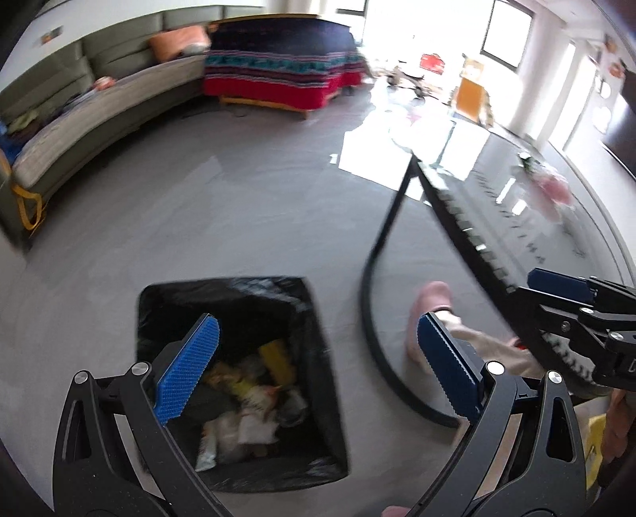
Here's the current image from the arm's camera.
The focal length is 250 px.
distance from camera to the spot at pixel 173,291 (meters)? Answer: The depth is 0.365 m.
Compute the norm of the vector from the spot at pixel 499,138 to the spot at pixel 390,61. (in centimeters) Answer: Around 263.1 cm, point to point.
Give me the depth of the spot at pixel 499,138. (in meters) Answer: I'd say 0.563 m.
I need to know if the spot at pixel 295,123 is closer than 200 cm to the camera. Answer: Yes
